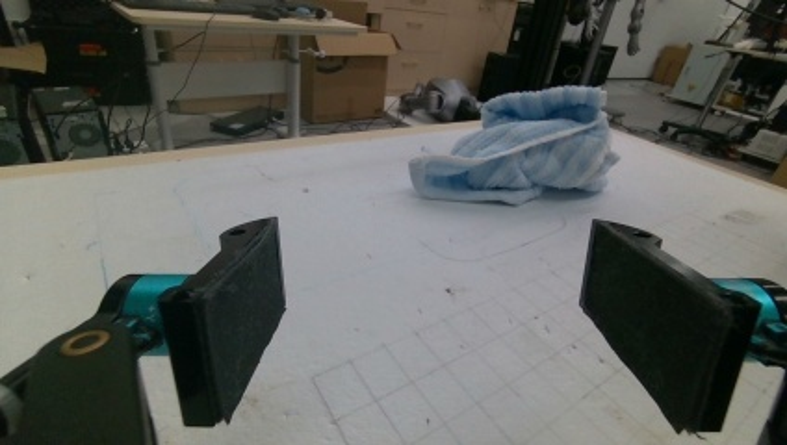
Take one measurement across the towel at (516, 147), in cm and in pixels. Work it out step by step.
Real size ≈ 18.4 cm
Endpoints: (408, 166), (610, 132)
Apparent size = sqrt((610 - 408)^2 + (166 - 132)^2) = 205 px
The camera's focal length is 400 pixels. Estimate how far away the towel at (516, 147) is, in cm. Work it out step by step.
Distance = focal length * real size / apparent size = 400 * 18.4 / 205 = 35.9 cm
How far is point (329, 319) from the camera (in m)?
0.214
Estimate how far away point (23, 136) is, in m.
1.204
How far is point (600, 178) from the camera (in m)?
0.393
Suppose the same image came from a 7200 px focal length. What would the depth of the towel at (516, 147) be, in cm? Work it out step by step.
Distance = focal length * real size / apparent size = 7200 * 18.4 / 205 = 646.2 cm
